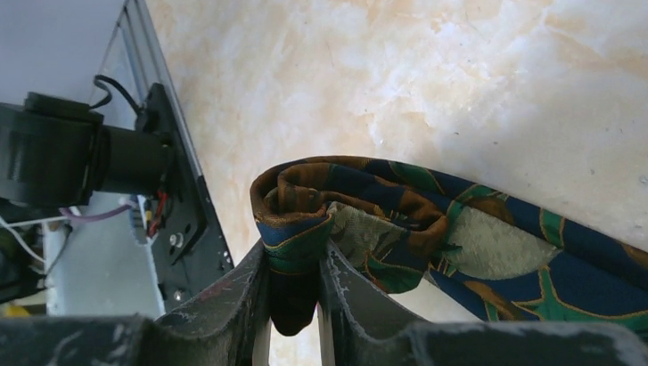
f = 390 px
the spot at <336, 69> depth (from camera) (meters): 0.238
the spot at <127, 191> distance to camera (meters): 0.347
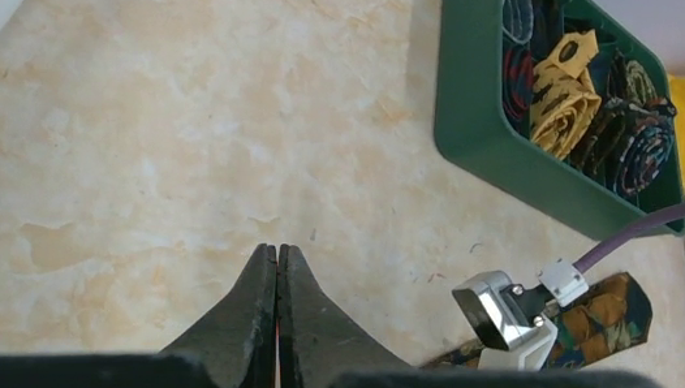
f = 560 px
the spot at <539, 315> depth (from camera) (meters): 0.322
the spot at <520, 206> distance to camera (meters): 0.609
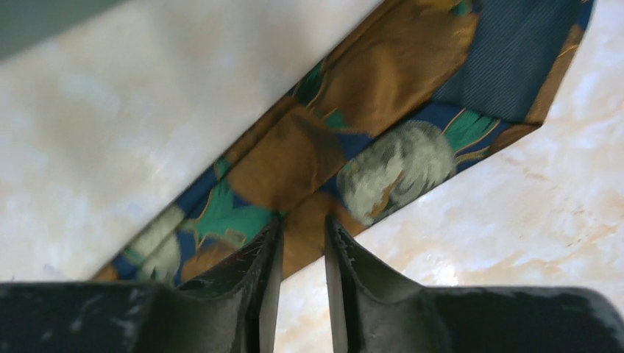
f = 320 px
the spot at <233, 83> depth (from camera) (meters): 0.134
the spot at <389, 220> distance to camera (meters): 0.158
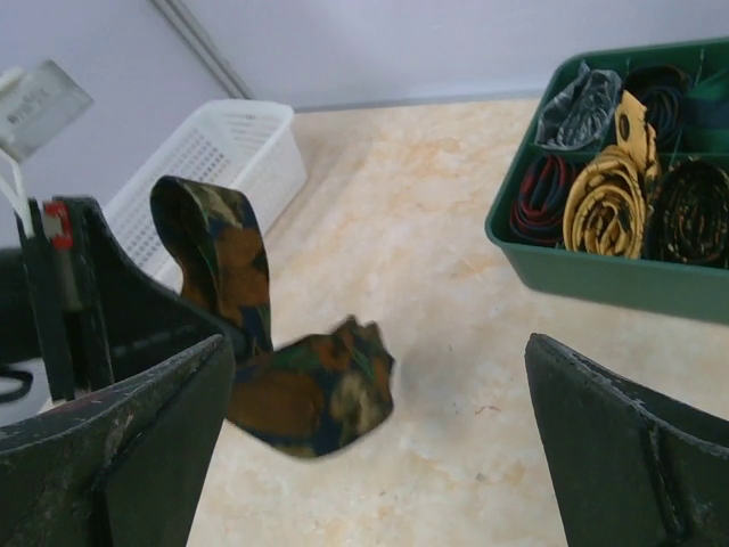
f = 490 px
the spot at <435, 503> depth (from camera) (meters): 0.383
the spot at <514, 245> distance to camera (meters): 0.379
